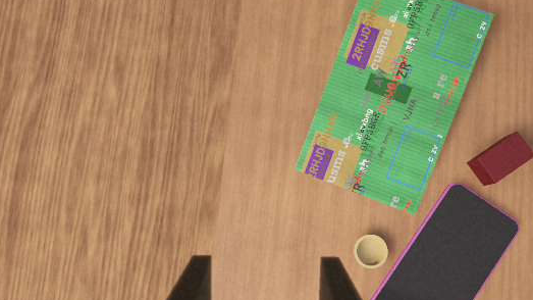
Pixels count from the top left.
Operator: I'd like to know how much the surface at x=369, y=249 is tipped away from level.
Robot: 0°
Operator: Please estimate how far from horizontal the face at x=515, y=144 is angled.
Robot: 0°
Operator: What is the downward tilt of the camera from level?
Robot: 80°
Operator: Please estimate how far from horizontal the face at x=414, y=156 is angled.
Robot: 10°
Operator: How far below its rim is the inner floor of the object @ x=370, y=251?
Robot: 14 millimetres
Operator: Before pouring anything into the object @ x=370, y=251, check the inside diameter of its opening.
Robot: 26 millimetres
